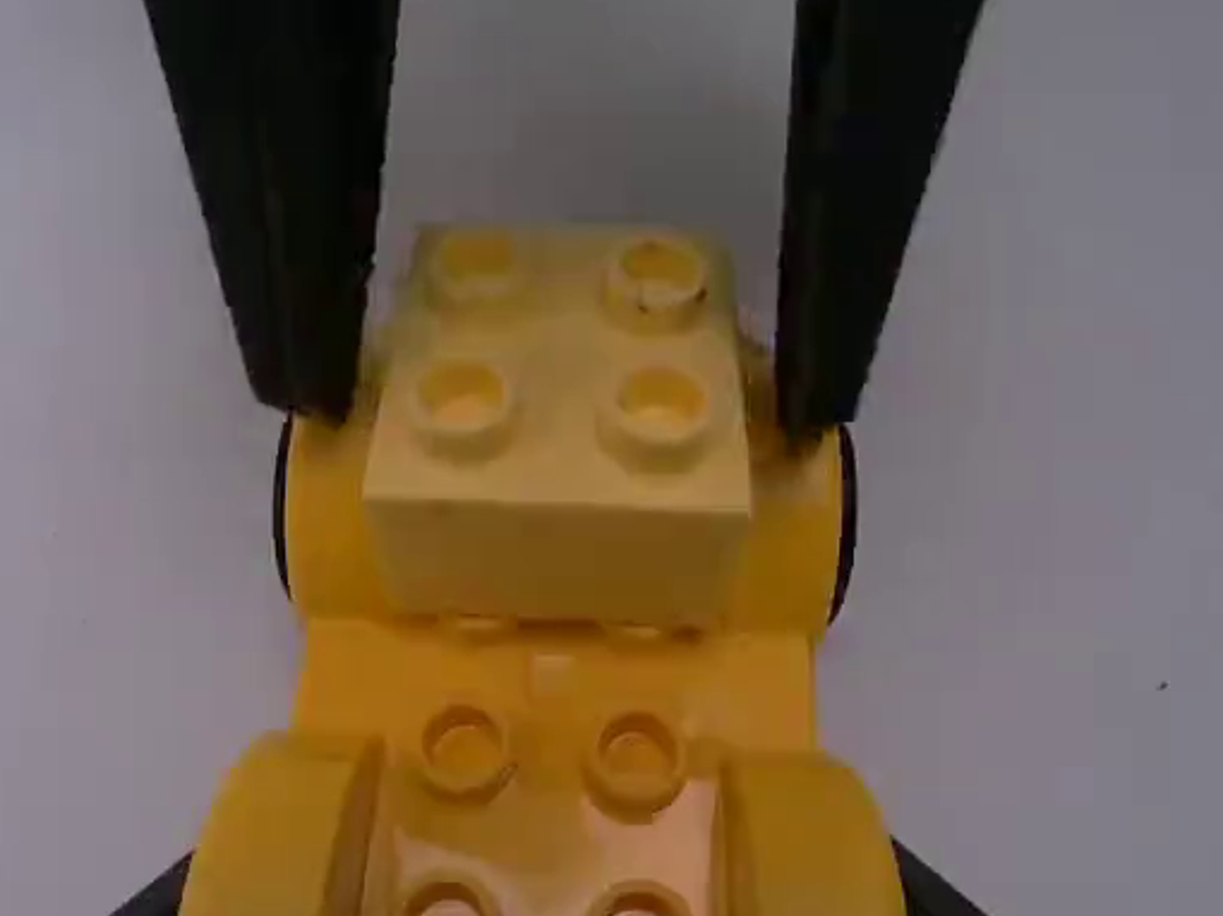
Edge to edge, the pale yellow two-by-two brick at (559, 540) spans 3.4 centimeters.
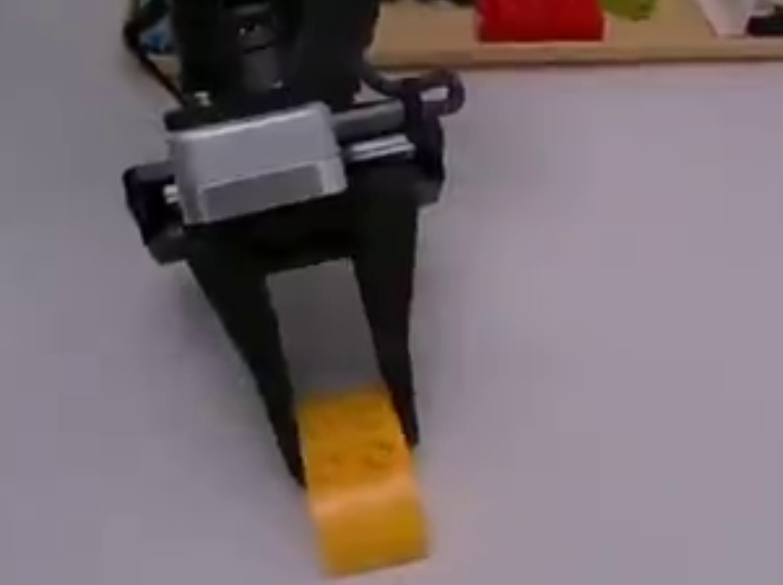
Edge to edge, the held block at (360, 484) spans 3.3 centimeters.
